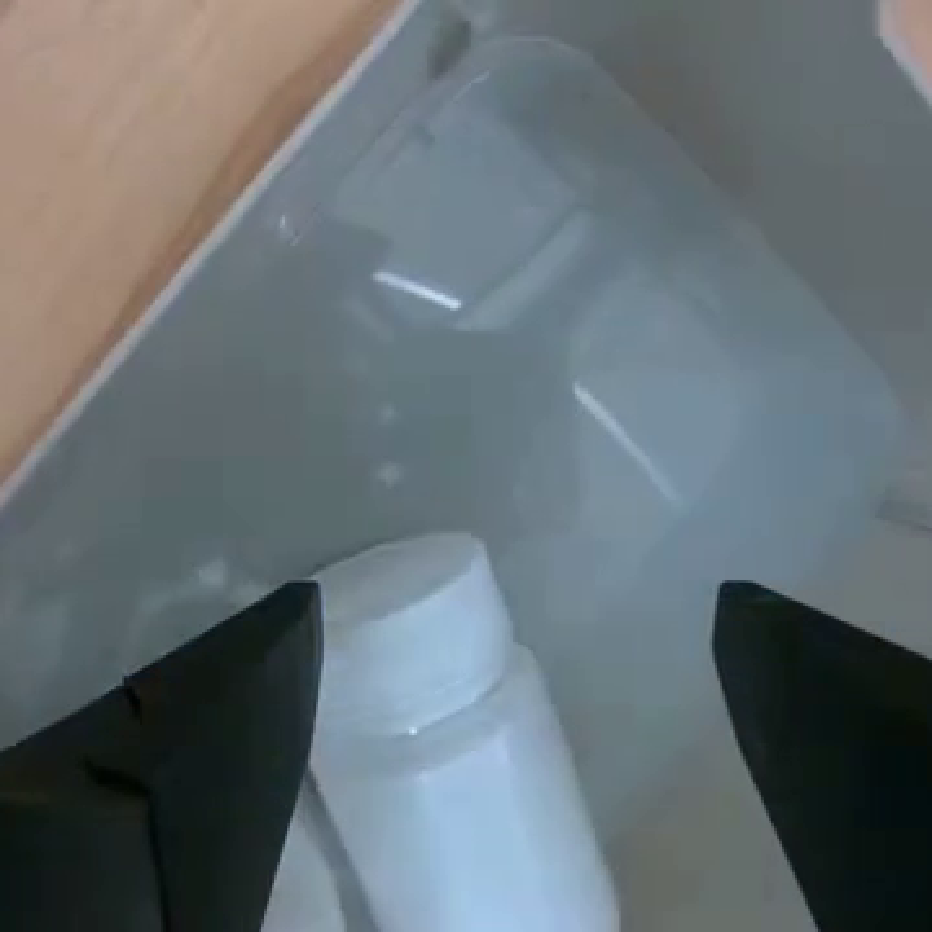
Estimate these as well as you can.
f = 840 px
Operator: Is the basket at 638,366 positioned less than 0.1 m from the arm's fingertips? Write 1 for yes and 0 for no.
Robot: 1
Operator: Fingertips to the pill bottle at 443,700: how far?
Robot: 0.020 m
